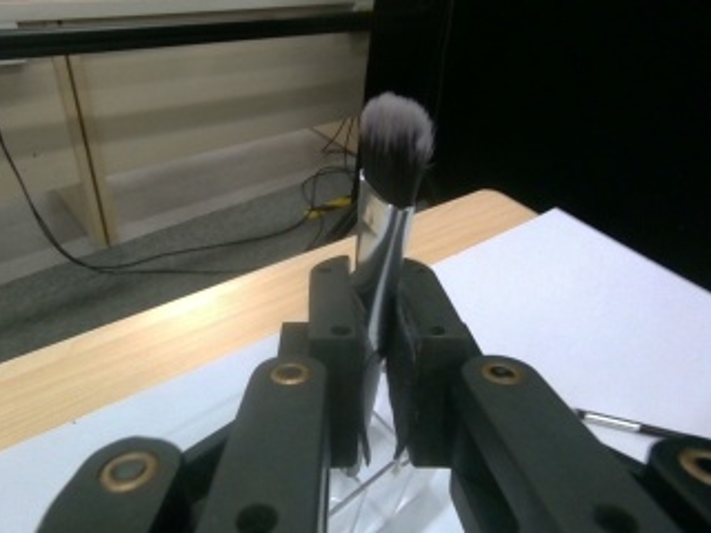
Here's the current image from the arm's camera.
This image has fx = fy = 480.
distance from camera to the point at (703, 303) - 0.535 m
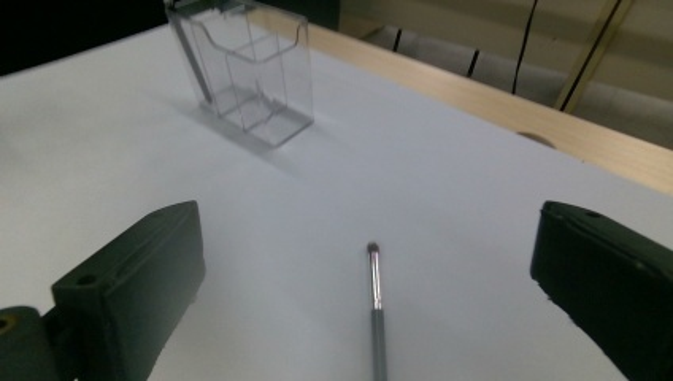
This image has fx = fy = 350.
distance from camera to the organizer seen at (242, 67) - 0.276 m
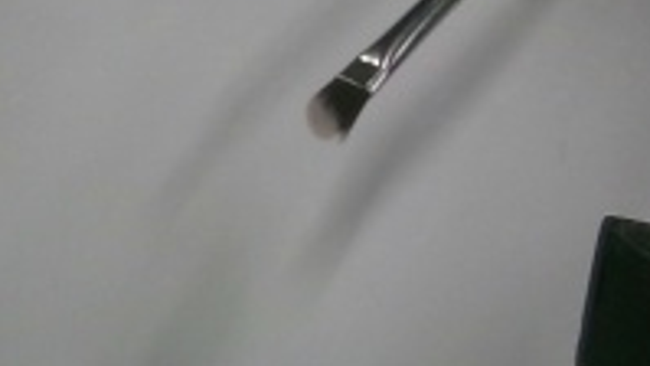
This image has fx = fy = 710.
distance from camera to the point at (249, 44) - 0.216 m
